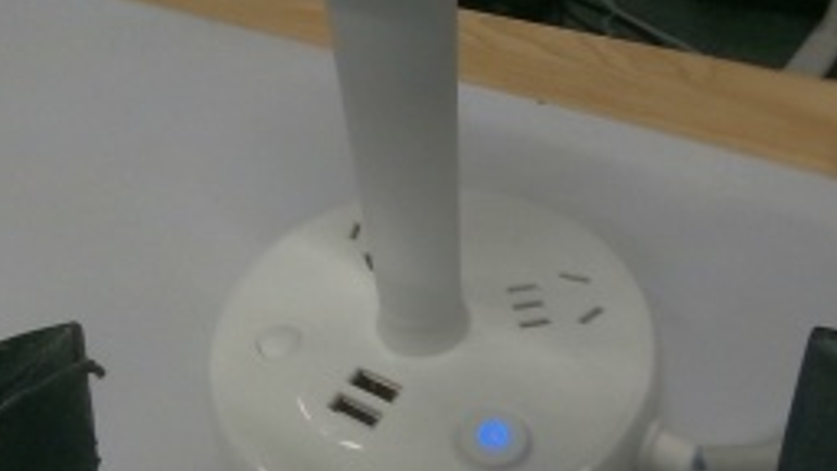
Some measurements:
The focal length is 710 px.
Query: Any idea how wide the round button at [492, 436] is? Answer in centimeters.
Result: 1.6
